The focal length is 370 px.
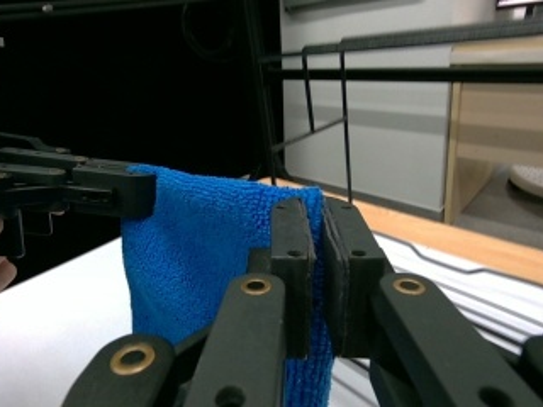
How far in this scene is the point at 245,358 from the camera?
0.052 metres

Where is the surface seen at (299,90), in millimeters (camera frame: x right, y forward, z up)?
(133, 1740, 534)

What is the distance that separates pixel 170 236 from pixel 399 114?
1496 mm

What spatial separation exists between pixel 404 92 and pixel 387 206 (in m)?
0.532

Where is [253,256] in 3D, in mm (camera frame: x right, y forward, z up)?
(-4, 94, -14)

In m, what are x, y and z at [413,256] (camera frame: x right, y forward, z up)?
(0.177, 0.457, -0.067)

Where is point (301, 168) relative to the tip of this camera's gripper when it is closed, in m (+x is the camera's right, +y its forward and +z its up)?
(0.153, 1.916, 0.198)

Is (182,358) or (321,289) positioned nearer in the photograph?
(182,358)

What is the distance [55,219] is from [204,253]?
4.781 ft

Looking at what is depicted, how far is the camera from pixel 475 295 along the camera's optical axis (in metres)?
0.382

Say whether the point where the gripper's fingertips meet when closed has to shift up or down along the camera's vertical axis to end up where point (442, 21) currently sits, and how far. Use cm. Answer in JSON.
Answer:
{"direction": "up", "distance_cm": 63.5}

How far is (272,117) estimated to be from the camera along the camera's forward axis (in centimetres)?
166.1

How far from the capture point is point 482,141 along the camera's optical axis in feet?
4.482

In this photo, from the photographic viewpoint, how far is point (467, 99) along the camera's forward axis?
4.409 feet

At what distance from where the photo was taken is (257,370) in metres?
0.049

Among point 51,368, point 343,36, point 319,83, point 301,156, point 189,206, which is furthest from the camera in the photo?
point 301,156

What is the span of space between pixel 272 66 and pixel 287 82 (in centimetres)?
26.7

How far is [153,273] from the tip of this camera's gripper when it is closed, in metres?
0.108

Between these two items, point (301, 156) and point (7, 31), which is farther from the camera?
point (301, 156)

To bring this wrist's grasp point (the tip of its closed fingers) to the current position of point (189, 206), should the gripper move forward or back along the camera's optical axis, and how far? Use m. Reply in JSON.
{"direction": "forward", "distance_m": 0.055}

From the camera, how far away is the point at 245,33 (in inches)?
57.75

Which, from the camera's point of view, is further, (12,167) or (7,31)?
(7,31)

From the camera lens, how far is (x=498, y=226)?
5.036ft

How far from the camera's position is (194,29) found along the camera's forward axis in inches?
58.30

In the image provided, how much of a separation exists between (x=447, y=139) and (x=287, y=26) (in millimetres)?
879

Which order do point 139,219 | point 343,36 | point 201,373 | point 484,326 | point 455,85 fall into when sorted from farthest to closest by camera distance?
point 343,36 → point 455,85 → point 484,326 → point 139,219 → point 201,373

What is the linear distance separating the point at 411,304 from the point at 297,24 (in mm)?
1793
